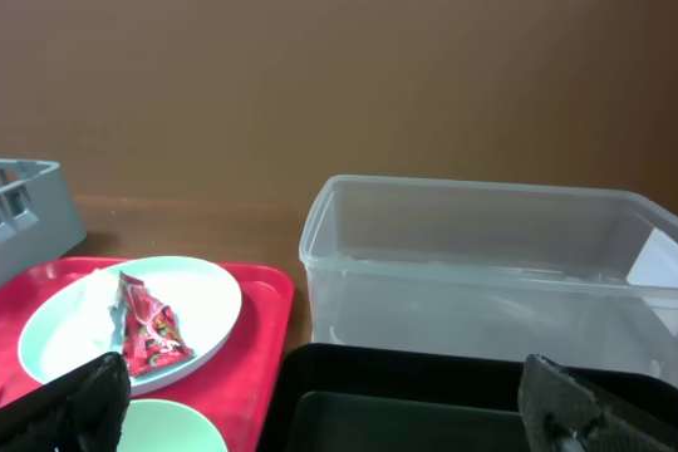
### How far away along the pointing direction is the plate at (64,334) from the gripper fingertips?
about 215 mm

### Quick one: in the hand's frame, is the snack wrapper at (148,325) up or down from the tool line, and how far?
down: 161 mm

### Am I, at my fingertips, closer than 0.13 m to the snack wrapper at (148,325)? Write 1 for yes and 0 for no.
0

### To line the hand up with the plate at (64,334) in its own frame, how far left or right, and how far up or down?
left: 234 mm / down: 169 mm

